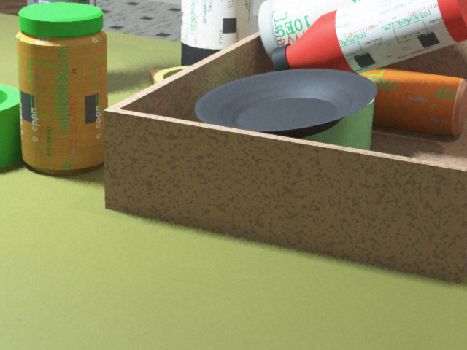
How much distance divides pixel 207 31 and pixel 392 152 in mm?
268

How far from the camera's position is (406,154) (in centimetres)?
82.7

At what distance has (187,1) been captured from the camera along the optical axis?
100.3cm

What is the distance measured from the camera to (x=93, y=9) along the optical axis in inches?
29.76

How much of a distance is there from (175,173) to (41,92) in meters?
0.140

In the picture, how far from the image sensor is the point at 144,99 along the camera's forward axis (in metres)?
0.717

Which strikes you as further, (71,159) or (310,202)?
(71,159)

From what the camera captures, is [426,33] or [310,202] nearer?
[310,202]

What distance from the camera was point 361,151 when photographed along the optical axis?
61.5 centimetres

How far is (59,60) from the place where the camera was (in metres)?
0.727

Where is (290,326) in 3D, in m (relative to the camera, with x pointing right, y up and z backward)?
(0.033, -0.087, -0.554)

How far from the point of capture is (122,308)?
1.859ft

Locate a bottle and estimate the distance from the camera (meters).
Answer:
(375, 35), 0.783 meters

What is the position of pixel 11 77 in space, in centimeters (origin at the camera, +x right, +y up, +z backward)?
(-23.6, 10.3, -102.4)

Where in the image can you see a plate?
(287, 101)

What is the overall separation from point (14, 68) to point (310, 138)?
42.0cm

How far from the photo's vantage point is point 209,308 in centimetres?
57.1

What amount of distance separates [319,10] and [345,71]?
0.086 m

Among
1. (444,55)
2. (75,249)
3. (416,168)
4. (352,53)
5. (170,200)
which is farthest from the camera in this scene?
(444,55)
